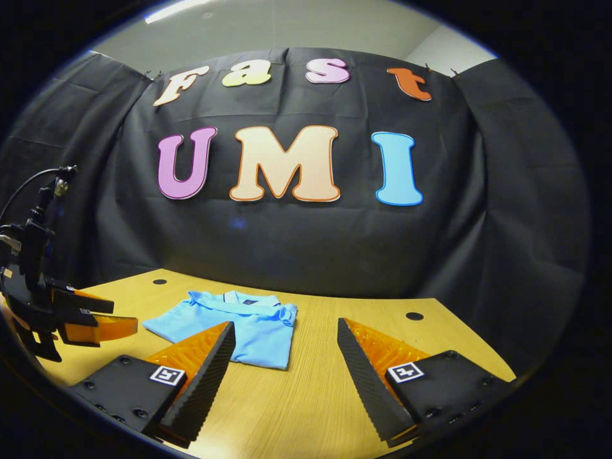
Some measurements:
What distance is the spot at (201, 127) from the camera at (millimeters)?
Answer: 631 mm.
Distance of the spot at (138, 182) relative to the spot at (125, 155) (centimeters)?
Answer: 23.1 cm.
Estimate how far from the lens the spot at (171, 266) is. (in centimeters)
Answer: 70.5 cm.
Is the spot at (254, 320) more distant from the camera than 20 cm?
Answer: Yep.
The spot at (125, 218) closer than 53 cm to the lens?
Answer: Nope.
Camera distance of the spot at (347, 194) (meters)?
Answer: 0.626 m.
